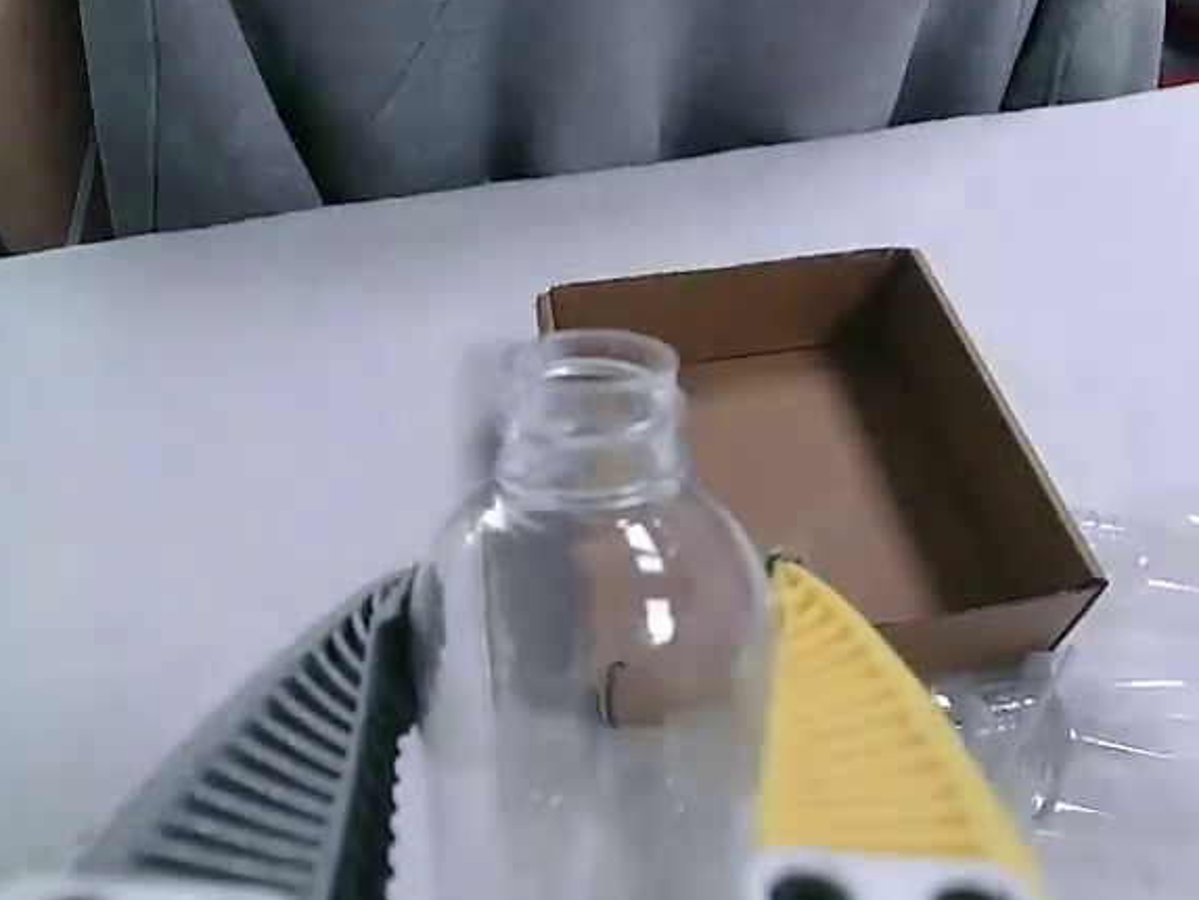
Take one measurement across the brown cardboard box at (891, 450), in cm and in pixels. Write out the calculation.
Real span ≈ 16.8 cm
Endpoints: (709, 270), (1070, 628)
Apparent span = √((1070 − 709)² + (628 − 270)²) = 508 px
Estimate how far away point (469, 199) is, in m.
0.47
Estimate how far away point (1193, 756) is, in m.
0.29
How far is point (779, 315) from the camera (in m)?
0.38
